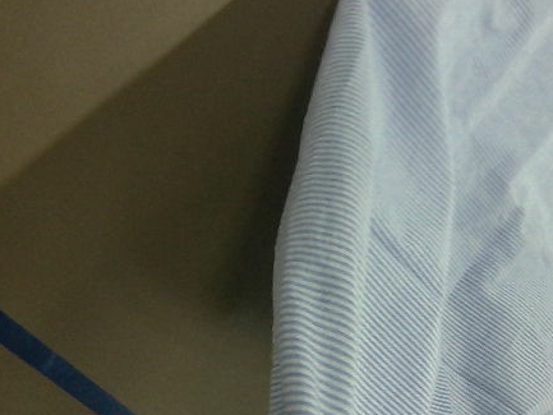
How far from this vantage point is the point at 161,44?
236 mm

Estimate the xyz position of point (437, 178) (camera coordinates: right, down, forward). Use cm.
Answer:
(7.5, -1.4, 27.7)

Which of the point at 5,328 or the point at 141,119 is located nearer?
the point at 5,328

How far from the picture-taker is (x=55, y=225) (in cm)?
22.2

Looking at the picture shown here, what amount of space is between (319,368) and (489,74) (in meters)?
0.214

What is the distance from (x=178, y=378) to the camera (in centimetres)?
26.2

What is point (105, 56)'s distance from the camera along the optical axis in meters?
0.225

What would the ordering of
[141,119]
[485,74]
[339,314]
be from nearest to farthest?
[339,314] < [141,119] < [485,74]

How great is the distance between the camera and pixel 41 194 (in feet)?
0.716

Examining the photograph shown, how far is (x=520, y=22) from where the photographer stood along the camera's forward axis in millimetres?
325

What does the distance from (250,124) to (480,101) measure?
13.3 cm

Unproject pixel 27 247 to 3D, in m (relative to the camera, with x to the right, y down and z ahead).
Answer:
(-0.091, 0.014, 0.217)

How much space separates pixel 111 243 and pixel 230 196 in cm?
5.5

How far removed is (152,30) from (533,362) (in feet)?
0.873

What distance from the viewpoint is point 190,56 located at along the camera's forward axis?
0.243 meters

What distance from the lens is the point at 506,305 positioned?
32.8 cm

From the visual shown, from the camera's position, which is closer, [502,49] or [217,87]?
[217,87]

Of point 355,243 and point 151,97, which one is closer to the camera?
point 355,243

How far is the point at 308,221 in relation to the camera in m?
0.195

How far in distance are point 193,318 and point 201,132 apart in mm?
81

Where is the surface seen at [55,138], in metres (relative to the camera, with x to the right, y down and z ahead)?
(-0.081, -0.025, 0.220)

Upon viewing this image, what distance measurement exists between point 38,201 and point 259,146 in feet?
0.313

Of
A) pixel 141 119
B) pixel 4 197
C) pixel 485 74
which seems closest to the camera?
pixel 4 197
